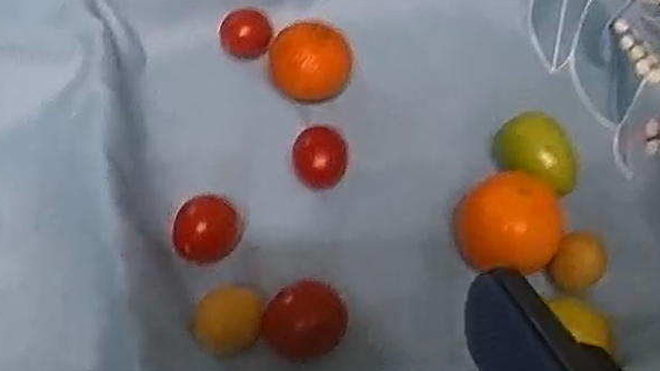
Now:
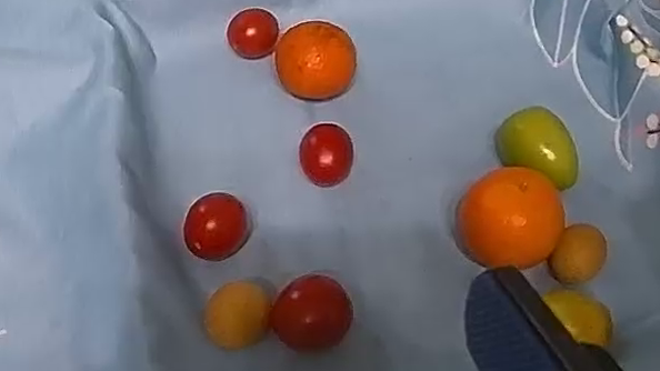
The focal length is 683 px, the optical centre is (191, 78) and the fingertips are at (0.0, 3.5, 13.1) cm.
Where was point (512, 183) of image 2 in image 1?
[512, 188]
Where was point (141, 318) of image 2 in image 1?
[128, 321]
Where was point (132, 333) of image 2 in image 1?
[119, 337]
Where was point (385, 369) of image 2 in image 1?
out of view
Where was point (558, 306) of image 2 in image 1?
[558, 309]
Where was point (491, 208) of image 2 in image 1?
[490, 213]
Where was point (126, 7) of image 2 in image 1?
[116, 4]
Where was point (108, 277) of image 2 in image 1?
[94, 278]
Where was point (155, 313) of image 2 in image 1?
[142, 317]
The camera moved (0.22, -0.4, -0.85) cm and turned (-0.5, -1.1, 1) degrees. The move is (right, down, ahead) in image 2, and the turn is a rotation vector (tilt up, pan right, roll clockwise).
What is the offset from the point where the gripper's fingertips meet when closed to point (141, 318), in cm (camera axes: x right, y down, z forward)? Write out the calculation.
In image 1: (128, 321)
Lens distortion: small
Without the rotation = (128, 321) rotated by (0.5, 1.1, -1) degrees = (146, 315)
Parallax in x = 146 - 141 = 5 px, too small to triangulate
Depth by eye ≈ 24.6 cm
Right of the camera ≈ -1.9 cm
Down from the camera ≈ 9.0 cm
From the fingertips = (right, down, depth) - fingertips = (-1.9, 9.0, 24.6) - (0.0, 3.5, 13.1) = (-1.9, 5.5, 11.5) cm
Between the fingers? no
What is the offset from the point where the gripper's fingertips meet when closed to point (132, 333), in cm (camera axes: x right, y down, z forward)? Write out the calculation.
In image 1: (119, 337)
Lens distortion: too large to triangulate
Depth by eye ≈ 24.5 cm
Right of the camera ≈ -2.2 cm
Down from the camera ≈ 9.7 cm
From the fingertips = (right, down, depth) - fingertips = (-2.2, 9.7, 24.5) - (0.0, 3.5, 13.1) = (-2.2, 6.2, 11.4) cm
Between the fingers? no
